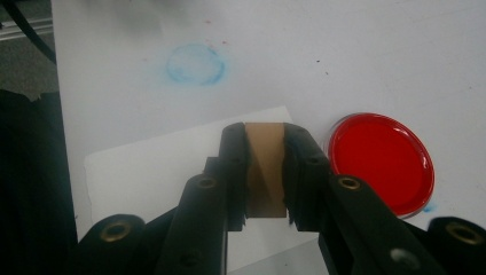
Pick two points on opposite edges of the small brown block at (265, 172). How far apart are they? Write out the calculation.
True size ≈ 3.7 cm
Edges: (264, 122), (266, 216)
Size in the image = √((266 - 264)² + (216 - 122)²) = 94 px
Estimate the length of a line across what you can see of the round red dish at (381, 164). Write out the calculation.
True size ≈ 7.6 cm
Edges: (337, 126), (431, 192)
Size in the image = √((431 - 337)² + (192 - 126)²) = 115 px
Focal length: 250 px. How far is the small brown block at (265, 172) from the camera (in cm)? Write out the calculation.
Distance = focal length · true size / size in the image = 250 · 3.7 / 94 = 9.8 cm
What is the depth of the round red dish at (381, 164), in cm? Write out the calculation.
Distance = focal length · true size / size in the image = 250 · 7.6 / 115 = 16.5 cm
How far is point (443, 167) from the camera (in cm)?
19.5
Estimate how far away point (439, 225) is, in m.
0.060
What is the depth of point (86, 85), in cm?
19.3
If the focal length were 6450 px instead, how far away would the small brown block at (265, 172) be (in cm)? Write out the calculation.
Distance = focal length · true size / size in the image = 6450 · 3.7 / 94 = 253.9 cm
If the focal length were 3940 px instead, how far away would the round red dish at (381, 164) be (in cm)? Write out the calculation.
Distance = focal length · true size / size in the image = 3940 · 7.6 / 115 = 260.4 cm
